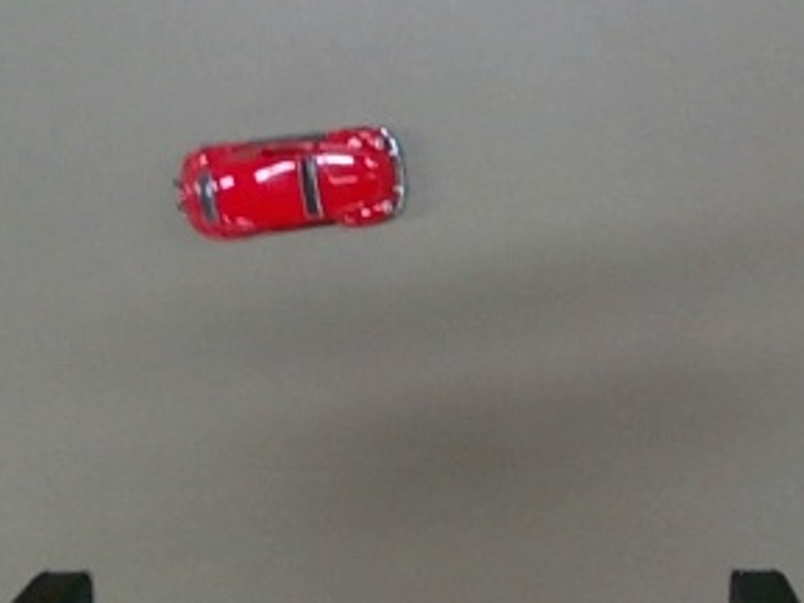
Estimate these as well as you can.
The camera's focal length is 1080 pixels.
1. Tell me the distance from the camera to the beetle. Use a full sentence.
Measured from the camera, the beetle is 19.9 inches away.
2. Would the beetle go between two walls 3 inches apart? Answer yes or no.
Yes.
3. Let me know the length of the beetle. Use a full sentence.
The true length of the beetle, not its pixel size, is 4.2 inches.
